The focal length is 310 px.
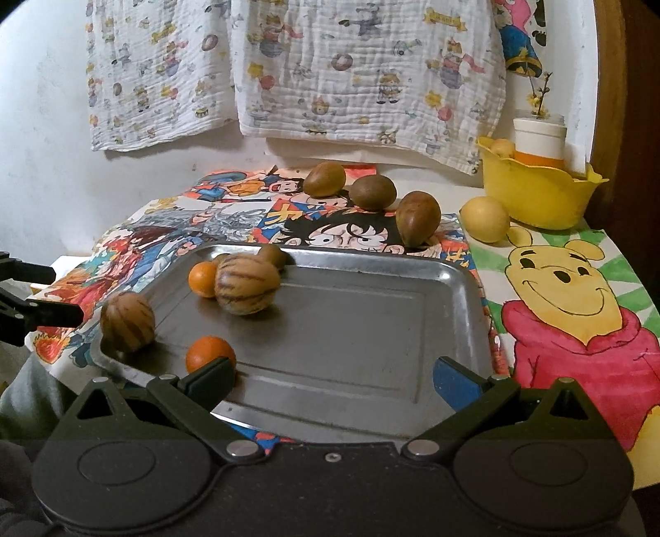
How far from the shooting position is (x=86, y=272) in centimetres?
32.9

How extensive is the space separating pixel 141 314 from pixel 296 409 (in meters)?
0.136

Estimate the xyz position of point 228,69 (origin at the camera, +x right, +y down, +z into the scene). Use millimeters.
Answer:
(-200, -410, 457)

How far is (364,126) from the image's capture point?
1.563 feet

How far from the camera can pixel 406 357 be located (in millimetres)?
203

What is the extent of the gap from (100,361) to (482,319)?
0.956 feet

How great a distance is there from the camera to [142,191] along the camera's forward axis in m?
0.681

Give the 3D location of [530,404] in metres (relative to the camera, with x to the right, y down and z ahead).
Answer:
(0.055, 0.034, 0.069)

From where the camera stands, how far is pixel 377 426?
0.159m

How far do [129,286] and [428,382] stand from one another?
0.321 meters

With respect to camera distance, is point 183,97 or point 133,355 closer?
point 133,355

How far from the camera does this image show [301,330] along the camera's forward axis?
0.233 meters

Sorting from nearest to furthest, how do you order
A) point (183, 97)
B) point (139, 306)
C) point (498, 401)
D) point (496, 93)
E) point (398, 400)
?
point (498, 401) < point (398, 400) < point (139, 306) < point (496, 93) < point (183, 97)

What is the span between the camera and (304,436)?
0.141 metres

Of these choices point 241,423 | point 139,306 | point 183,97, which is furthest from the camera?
point 183,97

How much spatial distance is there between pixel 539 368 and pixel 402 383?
0.106 m

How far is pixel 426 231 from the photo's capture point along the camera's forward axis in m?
0.323

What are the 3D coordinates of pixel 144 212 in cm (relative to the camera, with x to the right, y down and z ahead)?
(-31.5, -12.0, 43.7)

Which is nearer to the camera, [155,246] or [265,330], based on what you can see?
[265,330]

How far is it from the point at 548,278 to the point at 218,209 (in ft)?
1.534

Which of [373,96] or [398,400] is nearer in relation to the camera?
[398,400]

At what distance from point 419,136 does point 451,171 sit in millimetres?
91

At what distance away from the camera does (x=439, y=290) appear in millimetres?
263
